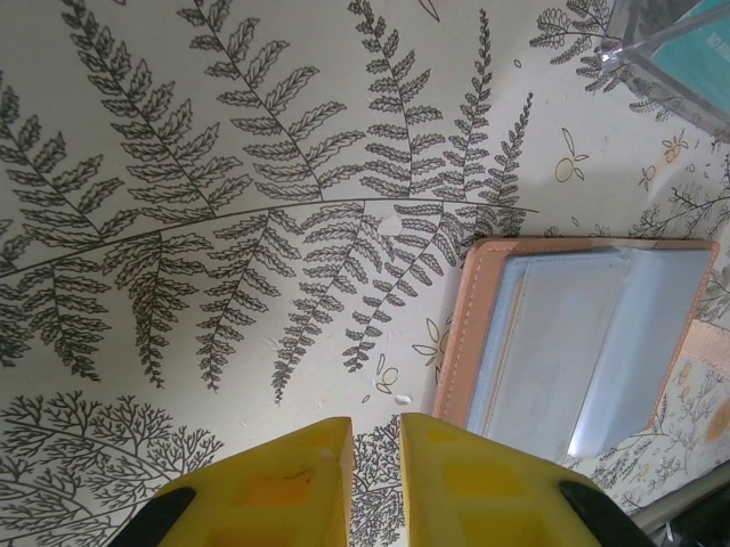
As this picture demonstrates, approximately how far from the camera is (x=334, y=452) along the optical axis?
74mm

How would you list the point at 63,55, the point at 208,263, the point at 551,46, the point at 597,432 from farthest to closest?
the point at 597,432 > the point at 551,46 > the point at 208,263 > the point at 63,55

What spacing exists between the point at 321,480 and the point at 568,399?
0.138 metres

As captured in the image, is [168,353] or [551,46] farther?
[551,46]

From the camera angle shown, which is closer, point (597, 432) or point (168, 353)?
point (168, 353)

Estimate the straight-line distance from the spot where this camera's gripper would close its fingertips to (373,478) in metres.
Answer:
0.063

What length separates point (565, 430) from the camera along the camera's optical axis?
0.589 feet

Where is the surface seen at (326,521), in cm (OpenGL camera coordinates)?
(-0.5, -3.2, -5.7)

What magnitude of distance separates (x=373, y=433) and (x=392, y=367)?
23 millimetres

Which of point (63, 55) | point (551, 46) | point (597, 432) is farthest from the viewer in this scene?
point (597, 432)

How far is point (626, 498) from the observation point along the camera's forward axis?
0.901ft

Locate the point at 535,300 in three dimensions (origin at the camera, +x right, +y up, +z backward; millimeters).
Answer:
(53, -8, -142)

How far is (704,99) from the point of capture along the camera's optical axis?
164 millimetres

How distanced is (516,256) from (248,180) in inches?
3.22

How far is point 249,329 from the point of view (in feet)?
0.350

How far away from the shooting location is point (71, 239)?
0.270 ft

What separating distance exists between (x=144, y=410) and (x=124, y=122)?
0.062 m

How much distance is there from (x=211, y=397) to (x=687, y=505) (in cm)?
40.7

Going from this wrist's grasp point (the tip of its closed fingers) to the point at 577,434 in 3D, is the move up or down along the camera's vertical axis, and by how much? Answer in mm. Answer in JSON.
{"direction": "down", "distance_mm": 34}

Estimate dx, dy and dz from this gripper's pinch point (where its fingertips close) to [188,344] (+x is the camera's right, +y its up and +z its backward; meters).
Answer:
(-0.043, 0.018, -0.007)

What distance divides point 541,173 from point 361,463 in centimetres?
10.9

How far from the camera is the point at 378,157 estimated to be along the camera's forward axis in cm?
10.9

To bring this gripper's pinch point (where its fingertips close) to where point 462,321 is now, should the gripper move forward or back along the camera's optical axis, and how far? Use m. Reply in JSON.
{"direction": "forward", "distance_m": 0.042}

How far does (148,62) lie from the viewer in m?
0.079

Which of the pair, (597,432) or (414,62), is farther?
(597,432)

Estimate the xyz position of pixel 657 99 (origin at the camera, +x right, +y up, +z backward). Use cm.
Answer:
(10.4, 6.3, -15.8)

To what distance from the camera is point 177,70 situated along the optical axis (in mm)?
82
